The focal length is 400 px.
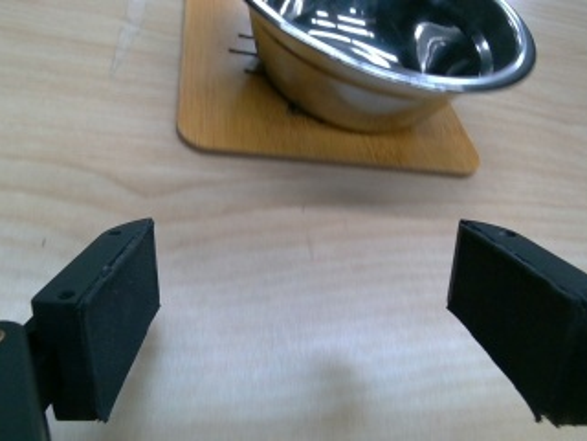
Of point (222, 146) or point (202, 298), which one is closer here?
point (202, 298)

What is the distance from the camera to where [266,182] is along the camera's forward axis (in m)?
0.155

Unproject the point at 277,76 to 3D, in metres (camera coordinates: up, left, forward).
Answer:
(0.063, 0.007, 0.173)

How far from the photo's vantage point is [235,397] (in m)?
0.107

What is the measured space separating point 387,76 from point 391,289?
2.93 inches

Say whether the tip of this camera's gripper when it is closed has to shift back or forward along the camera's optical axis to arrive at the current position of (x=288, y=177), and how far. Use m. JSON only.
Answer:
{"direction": "forward", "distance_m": 0.047}

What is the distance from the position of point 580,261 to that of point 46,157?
0.716 feet

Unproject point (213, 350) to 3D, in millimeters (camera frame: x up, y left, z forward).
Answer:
(-37, 23, 113)

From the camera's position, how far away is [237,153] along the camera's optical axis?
0.160m

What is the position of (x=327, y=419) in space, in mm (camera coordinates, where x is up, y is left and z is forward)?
(-55, -9, 111)

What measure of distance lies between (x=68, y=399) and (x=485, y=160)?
201 millimetres

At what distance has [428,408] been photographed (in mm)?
121

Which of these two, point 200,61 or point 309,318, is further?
point 200,61

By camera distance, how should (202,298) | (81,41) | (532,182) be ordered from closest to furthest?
(202,298), (81,41), (532,182)

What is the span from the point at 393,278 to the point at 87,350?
109 mm

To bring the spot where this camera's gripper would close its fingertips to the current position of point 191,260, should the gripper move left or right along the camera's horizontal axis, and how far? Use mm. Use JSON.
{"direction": "left", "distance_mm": 36}

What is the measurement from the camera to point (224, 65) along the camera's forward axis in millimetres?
188

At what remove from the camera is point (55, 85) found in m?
0.155

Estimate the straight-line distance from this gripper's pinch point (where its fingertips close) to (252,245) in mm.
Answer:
30

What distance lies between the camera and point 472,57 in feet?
0.635

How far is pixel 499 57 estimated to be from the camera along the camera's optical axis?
0.180 m

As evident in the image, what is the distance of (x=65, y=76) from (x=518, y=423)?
208 millimetres

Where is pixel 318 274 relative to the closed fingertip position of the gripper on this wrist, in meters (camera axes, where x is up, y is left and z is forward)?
(-0.012, -0.005, 0.024)

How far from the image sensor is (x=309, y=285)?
0.440ft

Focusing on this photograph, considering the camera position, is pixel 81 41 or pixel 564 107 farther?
pixel 564 107

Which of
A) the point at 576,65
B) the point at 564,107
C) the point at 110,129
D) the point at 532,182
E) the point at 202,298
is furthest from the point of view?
the point at 576,65

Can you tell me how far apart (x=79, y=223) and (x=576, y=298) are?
129 millimetres
